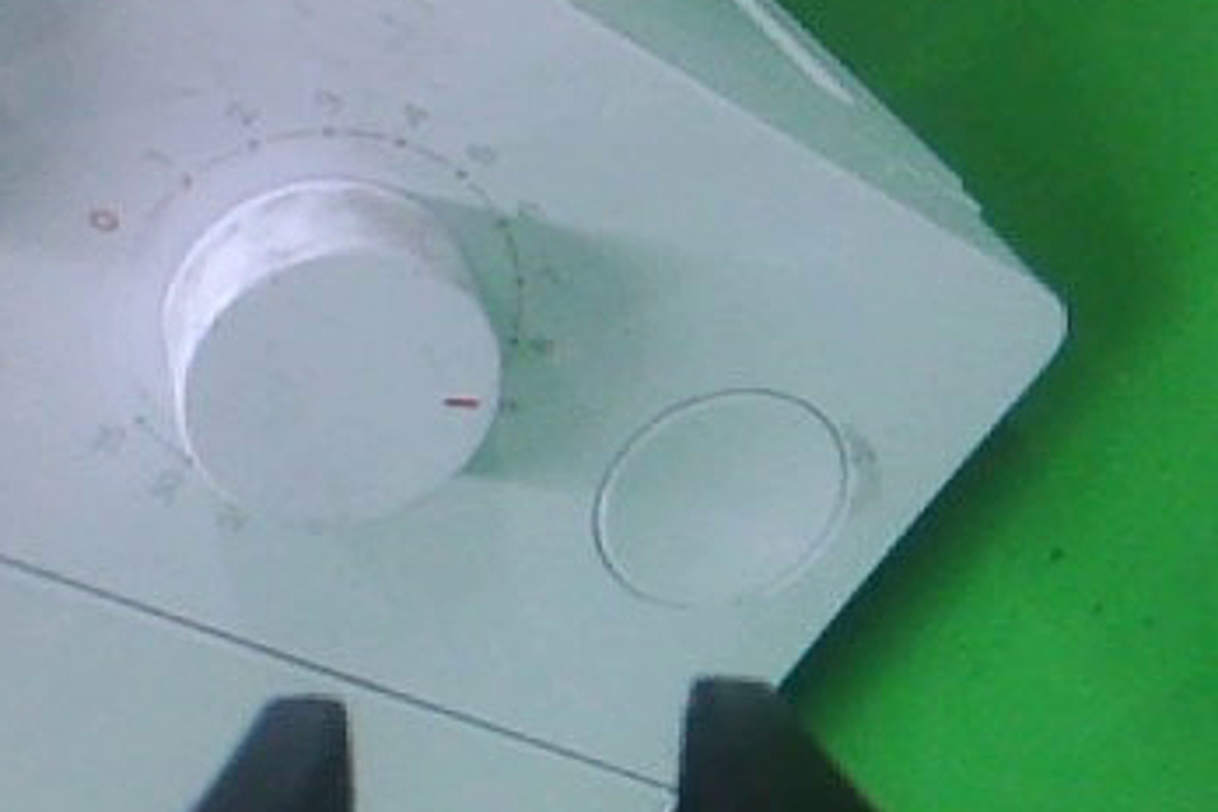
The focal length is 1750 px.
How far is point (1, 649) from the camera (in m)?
0.223
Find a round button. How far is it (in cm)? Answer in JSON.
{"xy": [722, 498], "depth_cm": 23.0}
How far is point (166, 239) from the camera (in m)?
0.196
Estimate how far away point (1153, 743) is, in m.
0.215
